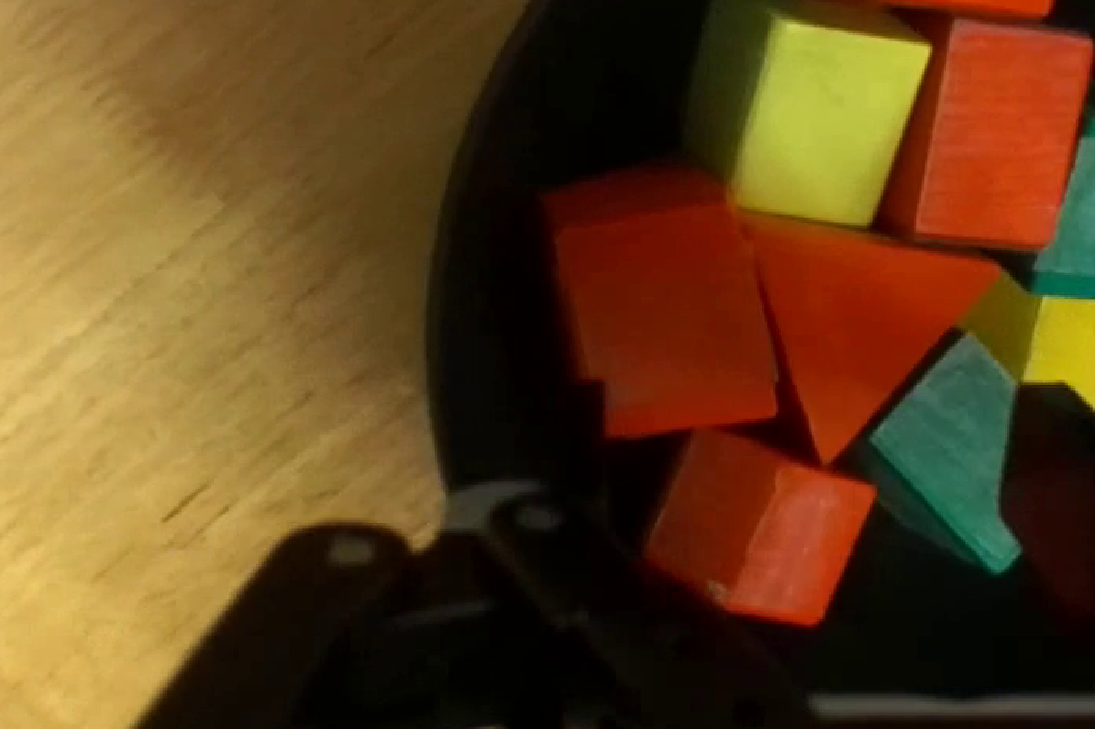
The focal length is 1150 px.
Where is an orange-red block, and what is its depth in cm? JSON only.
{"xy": [751, 541], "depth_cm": 18.2}
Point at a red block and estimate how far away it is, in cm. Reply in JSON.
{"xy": [988, 145], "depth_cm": 17.8}
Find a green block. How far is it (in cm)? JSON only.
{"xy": [808, 66], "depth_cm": 17.2}
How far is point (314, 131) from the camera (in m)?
0.216
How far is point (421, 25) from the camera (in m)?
0.215
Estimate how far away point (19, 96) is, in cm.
20.7
